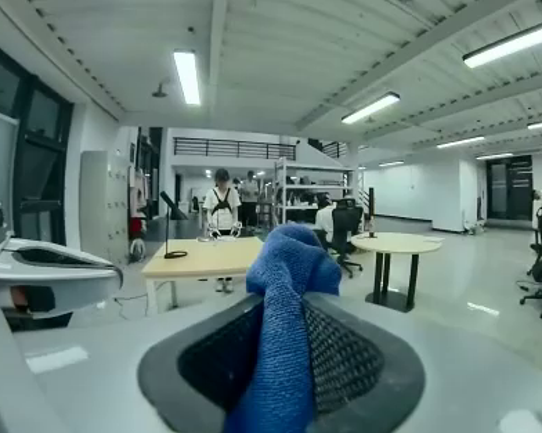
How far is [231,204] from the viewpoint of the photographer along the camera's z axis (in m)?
2.397

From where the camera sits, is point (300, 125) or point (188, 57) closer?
point (188, 57)

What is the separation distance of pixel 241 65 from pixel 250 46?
1.290 feet

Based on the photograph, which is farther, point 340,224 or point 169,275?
point 340,224

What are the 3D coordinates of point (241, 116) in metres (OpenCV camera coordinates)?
(-0.599, -1.902, 3.695)

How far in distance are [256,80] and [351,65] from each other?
129.1 centimetres

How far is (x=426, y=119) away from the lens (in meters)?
2.990

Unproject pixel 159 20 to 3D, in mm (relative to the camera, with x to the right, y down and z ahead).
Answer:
(-1063, -1722, 1279)

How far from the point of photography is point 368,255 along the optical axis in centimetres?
383.7

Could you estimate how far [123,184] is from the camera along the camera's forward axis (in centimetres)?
299.8

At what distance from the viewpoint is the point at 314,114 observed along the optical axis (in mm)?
3411

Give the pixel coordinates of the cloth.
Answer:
[279,364]

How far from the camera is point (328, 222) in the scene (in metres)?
2.987

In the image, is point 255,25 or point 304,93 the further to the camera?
point 304,93

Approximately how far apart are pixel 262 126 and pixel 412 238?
3266mm

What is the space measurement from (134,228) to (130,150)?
182.1cm

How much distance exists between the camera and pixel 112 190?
8.505 feet

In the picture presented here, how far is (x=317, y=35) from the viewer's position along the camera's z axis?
1.540 metres
